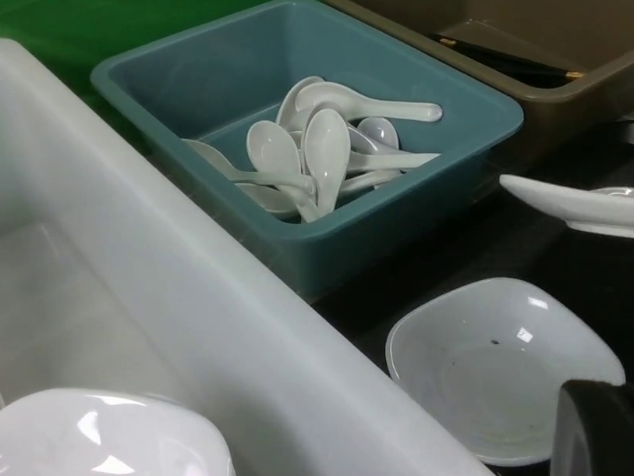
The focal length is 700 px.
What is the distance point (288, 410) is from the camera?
1.100ft

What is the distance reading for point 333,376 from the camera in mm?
291

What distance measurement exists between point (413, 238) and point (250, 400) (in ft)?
0.73

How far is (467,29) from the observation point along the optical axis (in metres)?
0.81

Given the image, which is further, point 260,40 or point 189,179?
point 260,40

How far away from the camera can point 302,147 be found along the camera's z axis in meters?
0.61

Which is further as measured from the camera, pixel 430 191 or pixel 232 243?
pixel 430 191

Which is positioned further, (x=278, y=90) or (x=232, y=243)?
(x=278, y=90)

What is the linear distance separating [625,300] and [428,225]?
152 mm

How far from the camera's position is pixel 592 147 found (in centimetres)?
63.1

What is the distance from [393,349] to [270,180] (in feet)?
0.62

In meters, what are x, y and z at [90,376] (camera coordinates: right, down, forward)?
(-0.154, 0.095, 0.489)

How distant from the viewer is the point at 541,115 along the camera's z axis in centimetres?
55.3

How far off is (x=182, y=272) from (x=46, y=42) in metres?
0.32

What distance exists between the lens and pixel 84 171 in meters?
0.45

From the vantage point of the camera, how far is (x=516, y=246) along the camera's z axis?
546 mm

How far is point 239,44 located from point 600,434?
2.037 feet

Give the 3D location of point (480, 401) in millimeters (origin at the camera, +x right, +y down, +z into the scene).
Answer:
(104, 104, 442)

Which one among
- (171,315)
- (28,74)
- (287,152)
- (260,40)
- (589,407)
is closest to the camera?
(589,407)

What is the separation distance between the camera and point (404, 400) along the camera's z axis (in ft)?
0.92

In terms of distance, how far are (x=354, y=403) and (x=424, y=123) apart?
36.2cm

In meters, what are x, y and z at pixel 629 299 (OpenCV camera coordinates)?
(0.223, 0.044, 0.495)

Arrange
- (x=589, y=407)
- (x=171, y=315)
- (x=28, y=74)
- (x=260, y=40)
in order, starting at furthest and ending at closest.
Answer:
1. (x=260, y=40)
2. (x=28, y=74)
3. (x=171, y=315)
4. (x=589, y=407)
